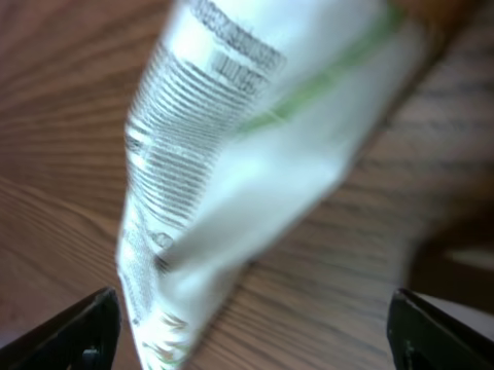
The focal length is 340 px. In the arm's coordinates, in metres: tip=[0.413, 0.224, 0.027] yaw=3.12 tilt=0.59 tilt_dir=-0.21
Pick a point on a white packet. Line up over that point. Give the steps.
White packet: pixel (262, 109)
Going straight down, the gripper lands at: (303, 255)
Gap right in the image: about -0.009 m
Gap up in the image: about 0.053 m
Image right, in the arm's axes = (cos(yaw), sin(yaw)) = (cos(3.12), sin(3.12)) = (-1.000, 0.022)
Image up, in the arm's axes = (-sin(yaw), cos(yaw)) = (-0.022, -1.000)
Move = gap right * image right + gap up * image up = -0.009 * (-1.000, 0.022) + 0.053 * (-0.022, -1.000) = (0.008, -0.053) m
New position = tip + move = (0.413, 0.224) + (0.008, -0.053) = (0.421, 0.171) m
Distance to move = sqrt(0.008^2 + (-0.053)^2) = 0.054 m
Lined up to begin with (within 0.02 m)? 0.054 >= 0.02, so no
